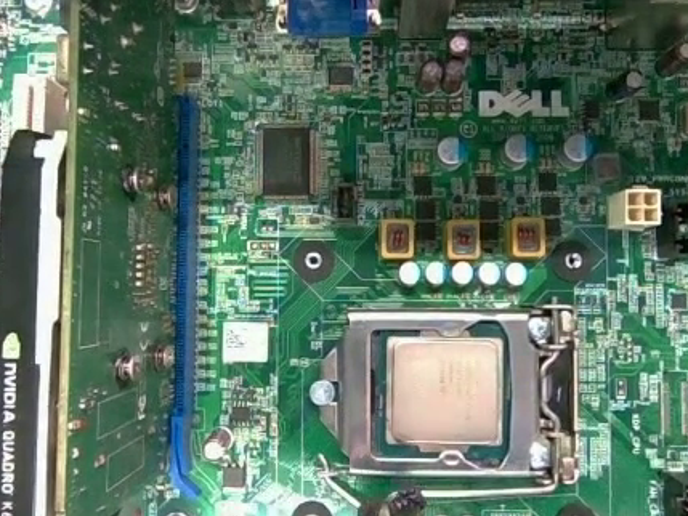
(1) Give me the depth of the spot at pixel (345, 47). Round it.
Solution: 19 cm.
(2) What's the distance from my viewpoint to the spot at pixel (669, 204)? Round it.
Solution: 18 cm.
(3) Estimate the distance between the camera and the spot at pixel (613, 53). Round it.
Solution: 19 cm.
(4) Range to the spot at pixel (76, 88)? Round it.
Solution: 12 cm.
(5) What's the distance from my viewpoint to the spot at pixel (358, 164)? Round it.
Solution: 19 cm.
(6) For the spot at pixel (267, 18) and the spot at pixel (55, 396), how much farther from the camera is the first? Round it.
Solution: 7 cm.
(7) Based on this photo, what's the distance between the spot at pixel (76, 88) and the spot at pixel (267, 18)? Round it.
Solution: 9 cm.
